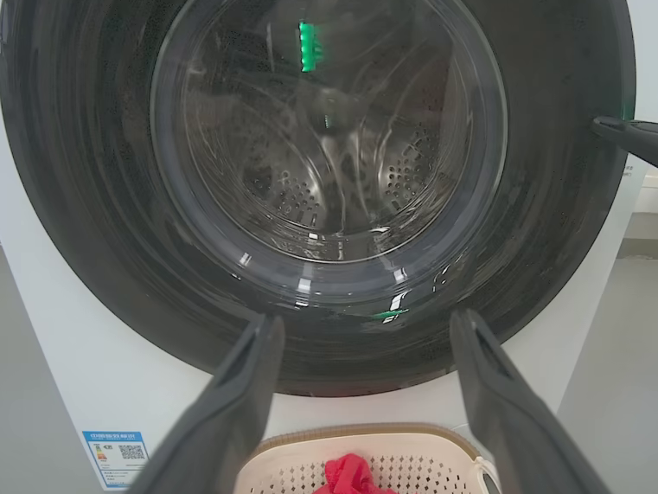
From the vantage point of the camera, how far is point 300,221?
1.451ft

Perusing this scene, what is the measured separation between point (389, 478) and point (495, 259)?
1.091 feet

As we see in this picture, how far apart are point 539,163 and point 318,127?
197 mm

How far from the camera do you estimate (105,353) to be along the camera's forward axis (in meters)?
0.462

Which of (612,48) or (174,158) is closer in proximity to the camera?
(612,48)

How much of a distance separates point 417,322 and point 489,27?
25.8cm

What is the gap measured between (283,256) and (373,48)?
215 mm

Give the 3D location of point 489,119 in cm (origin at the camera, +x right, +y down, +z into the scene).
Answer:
(13.5, -10.6, 34.7)

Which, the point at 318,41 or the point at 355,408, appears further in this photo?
the point at 355,408

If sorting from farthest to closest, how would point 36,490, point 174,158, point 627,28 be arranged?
point 36,490 > point 174,158 > point 627,28

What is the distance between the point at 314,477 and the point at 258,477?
7.2 cm

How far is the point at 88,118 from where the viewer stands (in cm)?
34.3

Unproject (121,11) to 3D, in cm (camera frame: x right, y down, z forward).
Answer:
(-14.0, -16.0, 31.4)

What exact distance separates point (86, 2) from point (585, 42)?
1.120ft

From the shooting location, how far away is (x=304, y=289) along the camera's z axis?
17.68 inches

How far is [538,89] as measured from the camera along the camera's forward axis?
0.314 metres

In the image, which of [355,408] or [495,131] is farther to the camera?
[355,408]

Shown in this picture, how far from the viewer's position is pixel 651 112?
13.66 inches

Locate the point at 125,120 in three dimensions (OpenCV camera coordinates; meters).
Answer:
(-0.156, -0.097, 0.355)

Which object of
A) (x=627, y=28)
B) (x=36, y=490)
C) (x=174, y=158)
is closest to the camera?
(x=627, y=28)

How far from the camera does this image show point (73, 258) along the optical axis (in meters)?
0.382

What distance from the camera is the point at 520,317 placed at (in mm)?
384

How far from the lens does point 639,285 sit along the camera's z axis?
3.619ft
